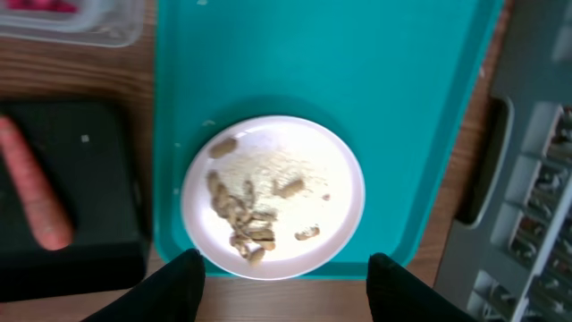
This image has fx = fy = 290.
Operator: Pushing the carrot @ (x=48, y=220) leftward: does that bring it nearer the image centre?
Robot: No.
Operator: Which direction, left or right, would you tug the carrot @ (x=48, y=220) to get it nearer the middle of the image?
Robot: Right.
